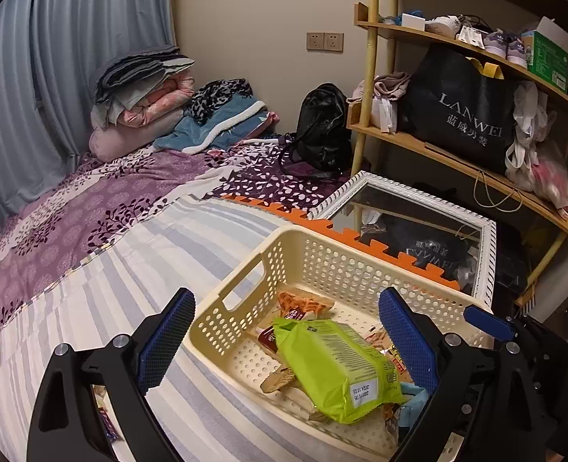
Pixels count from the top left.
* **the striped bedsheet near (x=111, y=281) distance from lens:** 38.0 centimeters.
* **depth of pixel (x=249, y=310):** 27.9 centimeters.
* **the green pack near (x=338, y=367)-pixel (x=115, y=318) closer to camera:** The green pack near (x=338, y=367).
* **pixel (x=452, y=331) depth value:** 23.1 centimeters.
